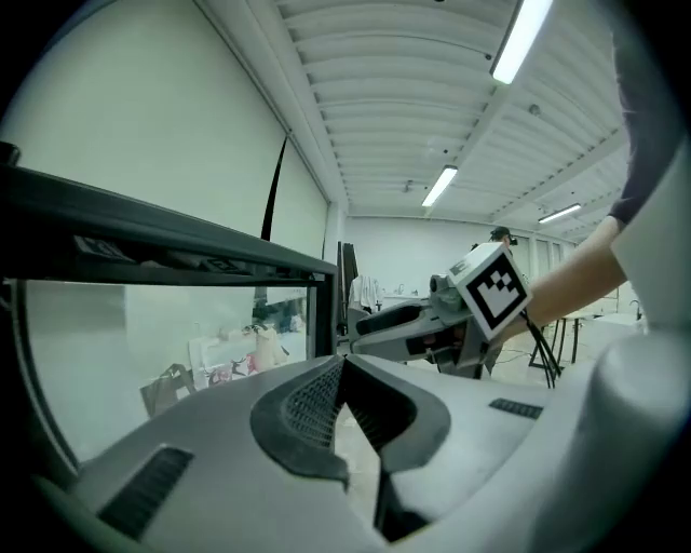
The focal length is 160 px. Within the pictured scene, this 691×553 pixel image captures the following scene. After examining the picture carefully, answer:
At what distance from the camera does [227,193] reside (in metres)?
0.874

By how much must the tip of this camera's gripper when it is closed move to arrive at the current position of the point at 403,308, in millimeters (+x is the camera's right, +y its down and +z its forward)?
(71, -9, 99)

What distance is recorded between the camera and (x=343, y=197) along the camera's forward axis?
3295mm

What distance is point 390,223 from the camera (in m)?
3.980

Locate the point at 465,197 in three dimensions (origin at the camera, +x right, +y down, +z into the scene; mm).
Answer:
(2629, -1685, 2842)

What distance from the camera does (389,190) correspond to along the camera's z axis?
3145 mm

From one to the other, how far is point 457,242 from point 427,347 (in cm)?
456.6

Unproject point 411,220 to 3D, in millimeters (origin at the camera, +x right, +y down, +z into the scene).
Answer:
(1744, -1395, 3904)

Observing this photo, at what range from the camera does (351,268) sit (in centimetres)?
314.0

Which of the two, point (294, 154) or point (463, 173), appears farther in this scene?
point (463, 173)

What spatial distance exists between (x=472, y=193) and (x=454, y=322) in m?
4.020

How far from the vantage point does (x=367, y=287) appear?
2779mm

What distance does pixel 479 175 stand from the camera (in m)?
2.086

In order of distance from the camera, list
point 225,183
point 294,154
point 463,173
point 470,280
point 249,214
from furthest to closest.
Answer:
point 463,173 → point 294,154 → point 249,214 → point 225,183 → point 470,280

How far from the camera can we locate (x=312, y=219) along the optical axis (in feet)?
7.784

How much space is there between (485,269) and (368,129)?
2.400 m

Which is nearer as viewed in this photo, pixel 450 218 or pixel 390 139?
pixel 390 139

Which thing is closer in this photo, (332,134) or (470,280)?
(470,280)

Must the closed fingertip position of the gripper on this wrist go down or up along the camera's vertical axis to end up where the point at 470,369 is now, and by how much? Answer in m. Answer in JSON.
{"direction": "down", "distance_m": 0.061}

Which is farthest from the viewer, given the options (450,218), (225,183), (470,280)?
(450,218)

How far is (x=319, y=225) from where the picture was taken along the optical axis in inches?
104.88

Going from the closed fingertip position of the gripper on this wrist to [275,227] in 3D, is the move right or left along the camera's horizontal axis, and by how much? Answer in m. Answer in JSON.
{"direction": "left", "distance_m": 0.668}

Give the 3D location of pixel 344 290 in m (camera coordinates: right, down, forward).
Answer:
(0.016, 0.291, 3.130)

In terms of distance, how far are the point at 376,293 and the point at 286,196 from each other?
2.000m

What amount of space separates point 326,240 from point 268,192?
1.783 m

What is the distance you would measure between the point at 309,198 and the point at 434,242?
3184mm

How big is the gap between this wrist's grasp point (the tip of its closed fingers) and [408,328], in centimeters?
7.3
